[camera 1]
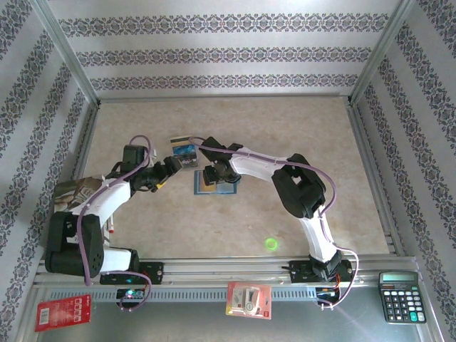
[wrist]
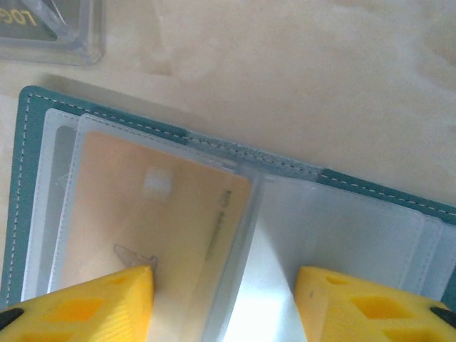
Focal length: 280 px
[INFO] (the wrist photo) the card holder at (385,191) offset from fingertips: Right: 5 cm / up: 3 cm / forward: 0 cm
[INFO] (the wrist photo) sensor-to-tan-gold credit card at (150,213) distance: 9 cm
